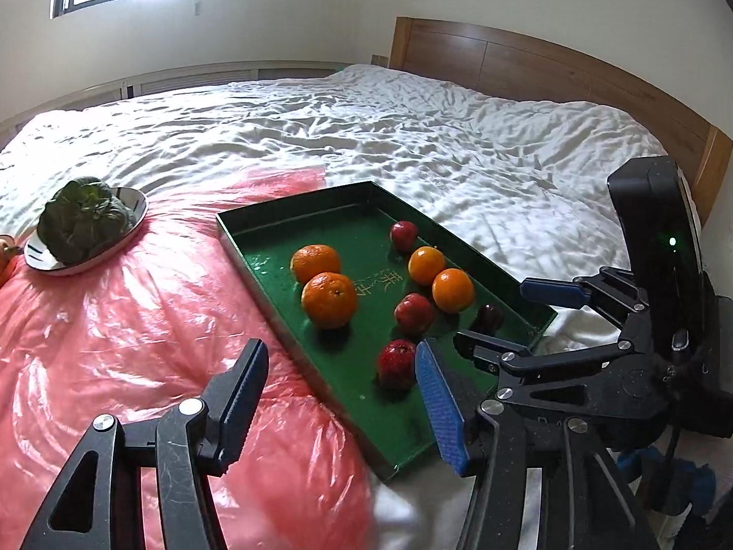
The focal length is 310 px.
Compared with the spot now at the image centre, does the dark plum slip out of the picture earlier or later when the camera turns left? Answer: earlier
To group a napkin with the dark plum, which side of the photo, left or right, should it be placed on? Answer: right
